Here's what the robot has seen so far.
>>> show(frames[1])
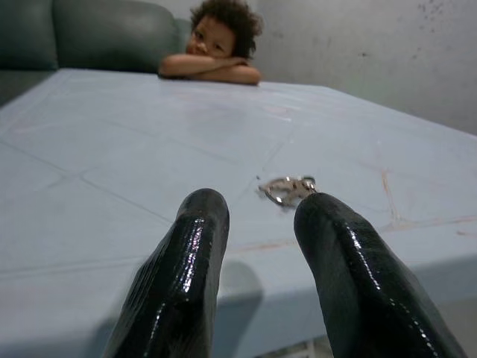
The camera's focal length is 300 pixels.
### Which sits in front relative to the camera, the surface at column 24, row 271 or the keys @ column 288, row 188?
Looks like the surface at column 24, row 271.

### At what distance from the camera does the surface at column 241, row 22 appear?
830 mm from the camera.

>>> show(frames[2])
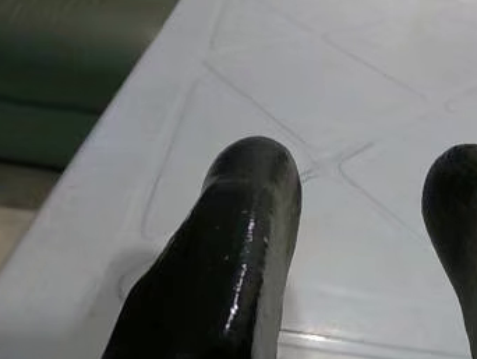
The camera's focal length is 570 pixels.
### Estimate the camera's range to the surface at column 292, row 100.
Somewhere near 295 mm.

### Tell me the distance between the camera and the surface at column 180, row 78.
Estimated at 292 mm.

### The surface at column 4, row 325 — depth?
157 mm.

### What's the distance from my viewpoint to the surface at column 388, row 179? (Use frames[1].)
286 mm, roughly.

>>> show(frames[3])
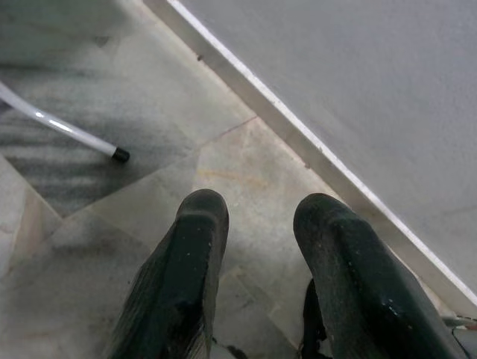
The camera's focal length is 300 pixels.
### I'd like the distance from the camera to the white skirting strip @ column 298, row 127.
About 680 mm.

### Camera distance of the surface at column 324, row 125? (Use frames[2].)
278 mm or so.

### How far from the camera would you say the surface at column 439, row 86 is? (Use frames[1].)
It's about 870 mm away.

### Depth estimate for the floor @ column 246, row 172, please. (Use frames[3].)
The floor @ column 246, row 172 sits about 717 mm away.

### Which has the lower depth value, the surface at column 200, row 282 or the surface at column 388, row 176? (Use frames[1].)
That would be the surface at column 200, row 282.

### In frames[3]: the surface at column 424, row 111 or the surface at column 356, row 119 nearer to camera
The surface at column 424, row 111 is closer.

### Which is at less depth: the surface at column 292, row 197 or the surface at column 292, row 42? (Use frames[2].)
That's the surface at column 292, row 197.

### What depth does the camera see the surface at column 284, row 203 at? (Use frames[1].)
214 mm, roughly.

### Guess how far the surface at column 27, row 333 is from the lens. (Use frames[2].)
The depth is 157 mm.

